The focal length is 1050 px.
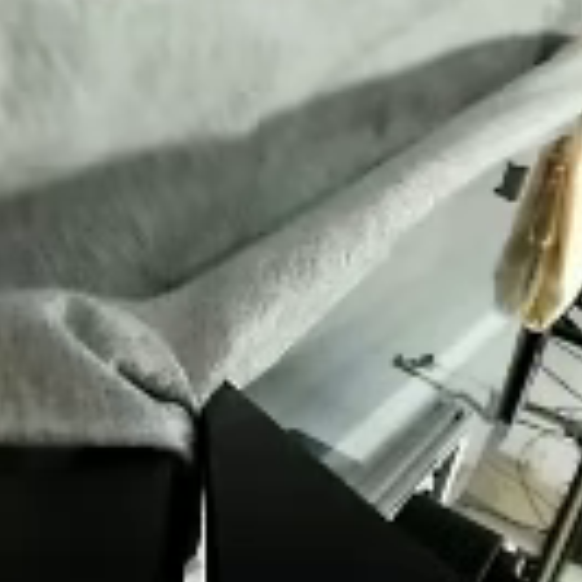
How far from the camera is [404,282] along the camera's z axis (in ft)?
2.249

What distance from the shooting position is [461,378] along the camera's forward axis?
944 mm

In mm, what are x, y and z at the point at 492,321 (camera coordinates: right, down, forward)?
(180, 27, 970)

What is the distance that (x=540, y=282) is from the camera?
3.233 ft

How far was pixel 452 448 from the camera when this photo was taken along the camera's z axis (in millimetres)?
903

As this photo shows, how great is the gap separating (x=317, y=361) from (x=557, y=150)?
0.382 metres

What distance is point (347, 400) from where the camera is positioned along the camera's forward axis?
2.236 ft

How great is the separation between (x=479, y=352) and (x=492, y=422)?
0.228 m

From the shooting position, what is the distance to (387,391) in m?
0.753

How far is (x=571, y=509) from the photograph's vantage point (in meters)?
3.122

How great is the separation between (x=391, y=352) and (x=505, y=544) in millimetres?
173

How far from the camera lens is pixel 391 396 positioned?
77.0cm

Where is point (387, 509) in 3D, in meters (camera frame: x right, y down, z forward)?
(0.067, 0.154, 0.756)

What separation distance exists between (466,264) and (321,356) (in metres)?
0.240

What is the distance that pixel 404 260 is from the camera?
67.1cm

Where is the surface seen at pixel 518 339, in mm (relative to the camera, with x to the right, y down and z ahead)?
(232, 49, 1110)

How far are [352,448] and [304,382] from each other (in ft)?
0.493
